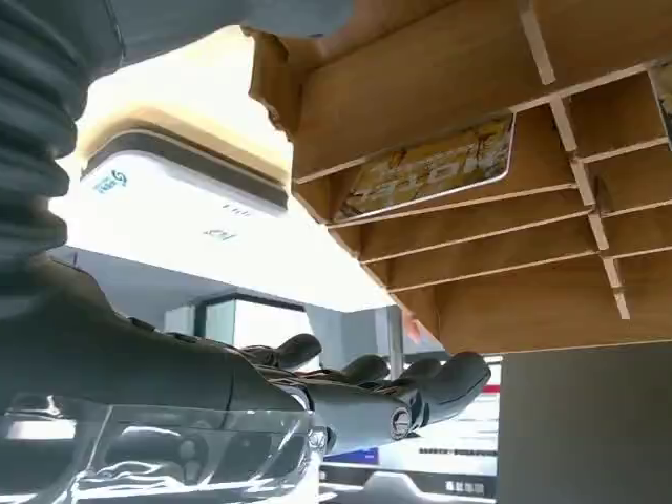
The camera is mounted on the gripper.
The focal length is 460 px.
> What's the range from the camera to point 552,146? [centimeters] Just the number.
15.9
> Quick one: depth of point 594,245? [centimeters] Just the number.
17.1
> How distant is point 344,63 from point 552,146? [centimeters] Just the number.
8.8
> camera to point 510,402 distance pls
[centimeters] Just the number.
30.7
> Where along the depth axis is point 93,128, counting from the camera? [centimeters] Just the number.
30.1
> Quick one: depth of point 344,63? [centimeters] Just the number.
18.4
